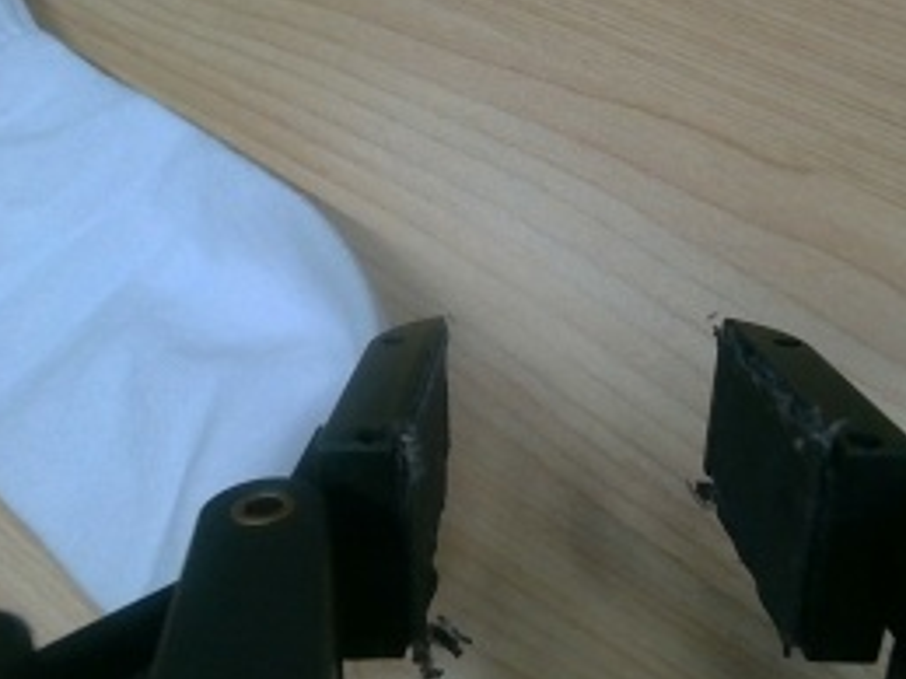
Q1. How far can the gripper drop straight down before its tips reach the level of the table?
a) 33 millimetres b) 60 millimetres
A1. a

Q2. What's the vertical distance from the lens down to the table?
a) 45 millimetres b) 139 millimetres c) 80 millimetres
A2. b

